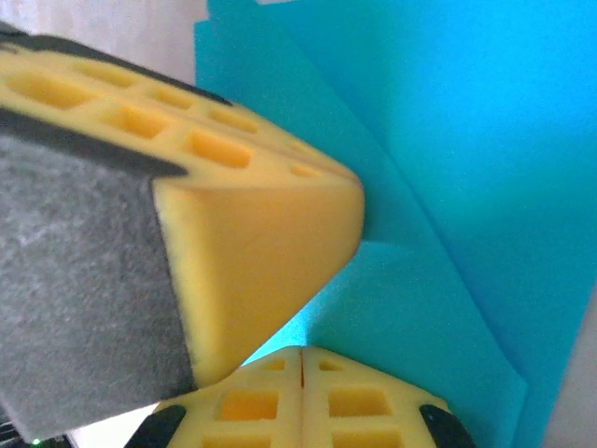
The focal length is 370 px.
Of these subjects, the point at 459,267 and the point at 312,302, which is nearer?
the point at 459,267

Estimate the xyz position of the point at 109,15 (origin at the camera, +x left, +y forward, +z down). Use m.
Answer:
(0.068, 0.130, -0.076)

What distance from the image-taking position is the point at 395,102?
0.07 meters

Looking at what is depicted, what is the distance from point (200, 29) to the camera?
0.10 meters

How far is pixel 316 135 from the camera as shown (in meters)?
0.08

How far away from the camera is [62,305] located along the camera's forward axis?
0.05 meters

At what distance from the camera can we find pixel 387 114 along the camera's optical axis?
66mm

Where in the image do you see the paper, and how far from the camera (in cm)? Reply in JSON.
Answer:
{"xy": [466, 140], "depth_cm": 5.8}

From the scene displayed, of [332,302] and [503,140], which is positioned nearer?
[503,140]

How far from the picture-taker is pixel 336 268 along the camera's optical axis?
0.07m

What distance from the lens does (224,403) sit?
0.226ft

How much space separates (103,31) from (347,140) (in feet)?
0.39

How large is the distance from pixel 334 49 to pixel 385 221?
0.114ft

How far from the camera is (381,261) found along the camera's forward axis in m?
0.07

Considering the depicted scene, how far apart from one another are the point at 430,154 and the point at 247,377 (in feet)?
0.18

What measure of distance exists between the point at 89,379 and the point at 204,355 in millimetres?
18

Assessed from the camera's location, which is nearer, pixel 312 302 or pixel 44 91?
pixel 44 91

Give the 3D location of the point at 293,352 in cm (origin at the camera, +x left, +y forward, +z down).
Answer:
(0.1, 8.6, 2.9)
